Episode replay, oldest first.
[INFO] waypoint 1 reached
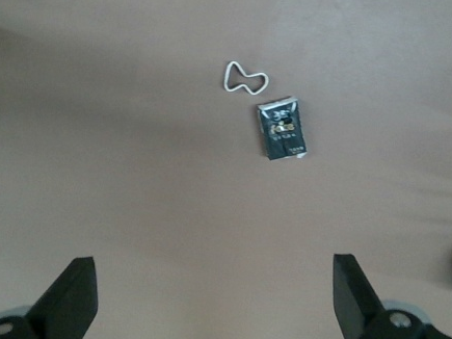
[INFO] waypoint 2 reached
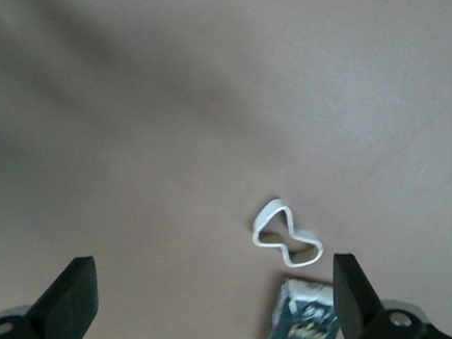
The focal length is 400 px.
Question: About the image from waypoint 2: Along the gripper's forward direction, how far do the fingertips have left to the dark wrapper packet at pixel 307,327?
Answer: About 144 mm.

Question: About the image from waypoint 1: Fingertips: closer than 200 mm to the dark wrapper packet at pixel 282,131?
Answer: No

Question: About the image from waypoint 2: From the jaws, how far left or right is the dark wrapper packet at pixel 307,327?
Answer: Roughly 65 mm to the right for the dark wrapper packet at pixel 307,327.

